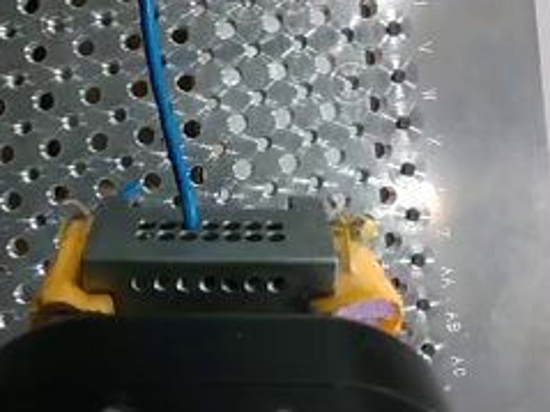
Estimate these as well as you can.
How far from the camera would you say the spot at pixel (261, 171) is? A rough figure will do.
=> 0.31 m
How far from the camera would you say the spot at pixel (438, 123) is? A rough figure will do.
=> 0.32 m
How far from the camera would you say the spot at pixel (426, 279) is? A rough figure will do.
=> 0.32 m
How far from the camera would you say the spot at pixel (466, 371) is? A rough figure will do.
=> 0.33 m
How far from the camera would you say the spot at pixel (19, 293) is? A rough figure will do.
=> 0.30 m
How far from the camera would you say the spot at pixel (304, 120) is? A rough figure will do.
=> 0.31 m
